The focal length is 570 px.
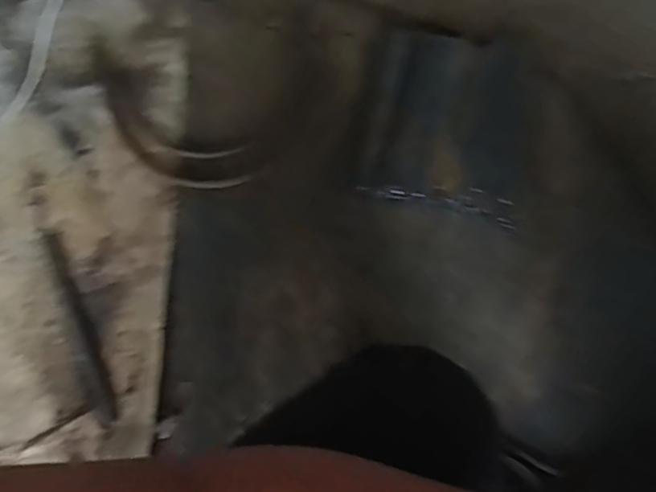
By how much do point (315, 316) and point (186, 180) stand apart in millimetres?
295

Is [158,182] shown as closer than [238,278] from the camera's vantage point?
No

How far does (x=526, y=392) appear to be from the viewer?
747mm

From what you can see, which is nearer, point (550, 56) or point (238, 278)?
point (238, 278)

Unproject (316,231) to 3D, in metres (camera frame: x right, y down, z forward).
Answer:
(-0.017, -0.022, 0.831)

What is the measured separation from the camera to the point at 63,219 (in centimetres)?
87.7

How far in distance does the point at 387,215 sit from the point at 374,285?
106mm

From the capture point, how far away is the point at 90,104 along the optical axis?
3.104 ft

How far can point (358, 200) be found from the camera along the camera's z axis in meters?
0.840

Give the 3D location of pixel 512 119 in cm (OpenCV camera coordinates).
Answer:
(29.3, -20.1, 90.9)

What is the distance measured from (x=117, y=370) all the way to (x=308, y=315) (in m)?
0.274

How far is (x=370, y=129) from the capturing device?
883 millimetres

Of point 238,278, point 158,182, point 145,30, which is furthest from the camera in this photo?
point 145,30

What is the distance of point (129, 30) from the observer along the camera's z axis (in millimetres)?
1000

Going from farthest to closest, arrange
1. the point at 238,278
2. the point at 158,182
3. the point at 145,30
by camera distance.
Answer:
the point at 145,30 → the point at 158,182 → the point at 238,278

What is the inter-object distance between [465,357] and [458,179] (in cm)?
26.3

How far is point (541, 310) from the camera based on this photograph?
75.3 centimetres

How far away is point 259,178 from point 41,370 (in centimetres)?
41.0

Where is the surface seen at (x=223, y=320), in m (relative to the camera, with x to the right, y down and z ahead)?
(-0.147, 0.105, 0.807)

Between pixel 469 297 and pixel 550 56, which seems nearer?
pixel 469 297

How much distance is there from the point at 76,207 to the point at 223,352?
330 millimetres

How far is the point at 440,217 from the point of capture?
83.5 centimetres

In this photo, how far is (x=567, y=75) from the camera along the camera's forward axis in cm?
93.5
